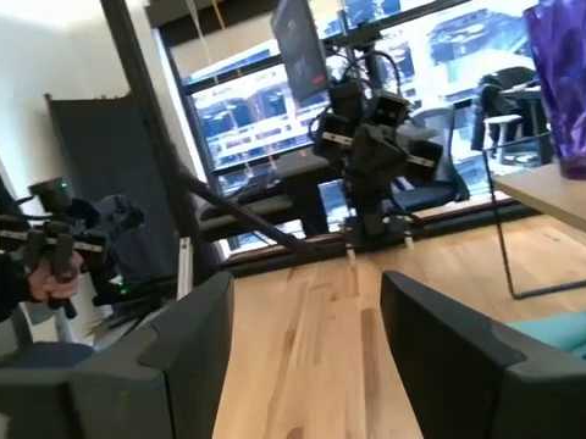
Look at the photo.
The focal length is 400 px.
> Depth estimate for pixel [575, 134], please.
1.2 ft.
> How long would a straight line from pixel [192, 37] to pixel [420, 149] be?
13.3 ft.
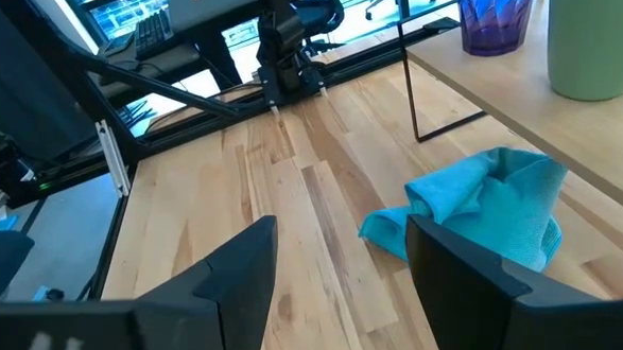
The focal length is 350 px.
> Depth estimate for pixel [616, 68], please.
0.8 ft.
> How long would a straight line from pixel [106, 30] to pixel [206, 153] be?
12.5 ft.
